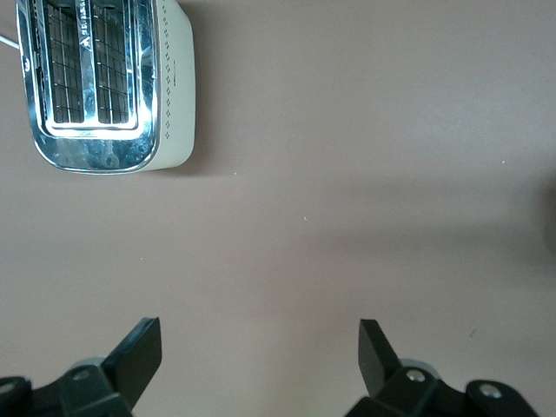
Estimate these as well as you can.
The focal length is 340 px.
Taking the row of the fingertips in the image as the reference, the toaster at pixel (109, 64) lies above it.
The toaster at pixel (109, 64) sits 39 cm from the gripper's fingertips.
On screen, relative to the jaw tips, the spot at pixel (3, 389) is lower.
